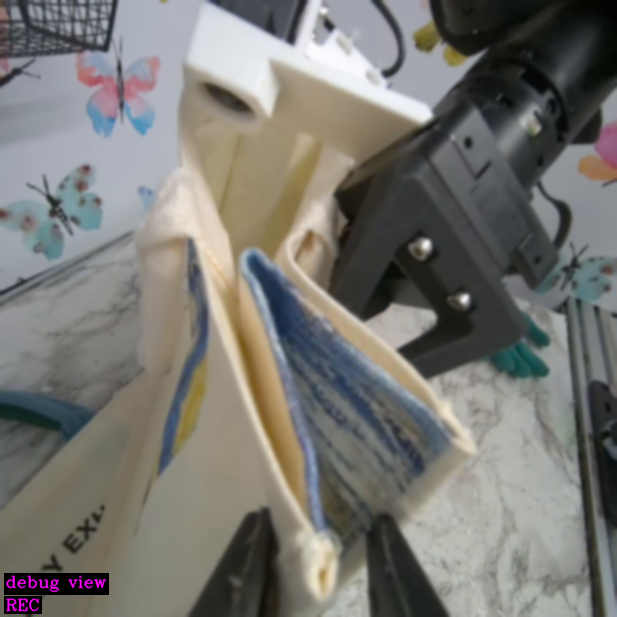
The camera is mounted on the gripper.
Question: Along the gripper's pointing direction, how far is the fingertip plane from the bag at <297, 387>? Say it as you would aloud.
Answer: Thirteen millimetres

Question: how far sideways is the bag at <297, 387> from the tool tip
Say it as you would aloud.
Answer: Left: five millimetres

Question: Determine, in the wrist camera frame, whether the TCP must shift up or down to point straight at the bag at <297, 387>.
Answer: Up

